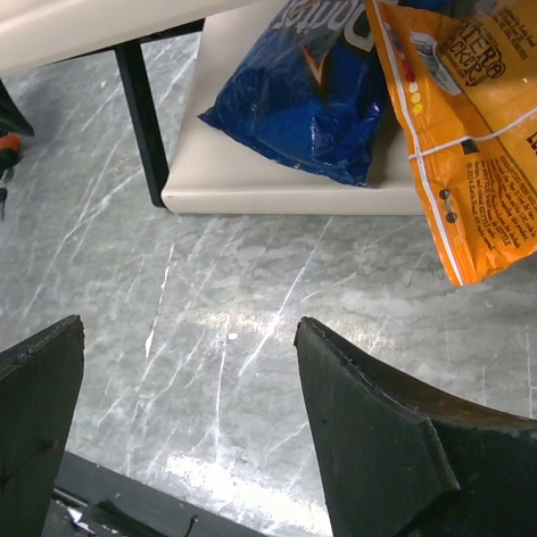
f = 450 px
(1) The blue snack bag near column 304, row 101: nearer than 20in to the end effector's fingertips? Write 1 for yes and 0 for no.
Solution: 1
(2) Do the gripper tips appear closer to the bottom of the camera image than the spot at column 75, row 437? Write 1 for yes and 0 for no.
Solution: 0.
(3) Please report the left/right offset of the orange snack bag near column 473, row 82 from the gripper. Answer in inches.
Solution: With respect to the gripper tips, the lateral displacement of the orange snack bag near column 473, row 82 is 6.4in right.
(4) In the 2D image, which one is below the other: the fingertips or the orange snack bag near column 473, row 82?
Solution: The fingertips appear below the orange snack bag near column 473, row 82 in the 2D image.
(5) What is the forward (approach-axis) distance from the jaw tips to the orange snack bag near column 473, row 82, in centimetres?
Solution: Counting only the direction the gripper points, the orange snack bag near column 473, row 82 is ahead of the jaw tips by 17.1cm.
